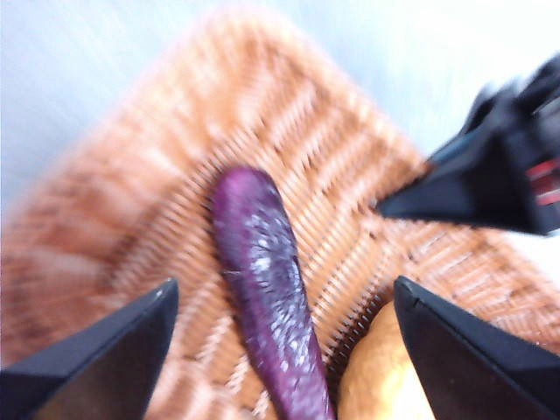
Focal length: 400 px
Can you tell how far point <210, 390> is from the camera?
=> 54 mm
Compute the depth of point <491, 31> in camera coordinates.
=> 483 mm
distance camera point <391, 53>
=> 417 mm
Point <358, 387> or point <432, 340>, which one's closer?
=> point <358, 387>
Estimate depth: point <160, 292>.
=> 103 mm
How far into the scene is point <285, 381>, counting from the camera?
=> 213 mm
